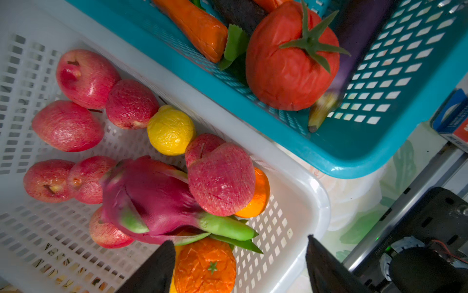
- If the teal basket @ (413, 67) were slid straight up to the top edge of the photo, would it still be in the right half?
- Yes
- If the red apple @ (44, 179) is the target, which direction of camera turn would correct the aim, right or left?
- Left
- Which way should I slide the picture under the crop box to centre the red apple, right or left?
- Right
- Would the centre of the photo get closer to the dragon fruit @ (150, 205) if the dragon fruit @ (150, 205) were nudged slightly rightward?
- Yes
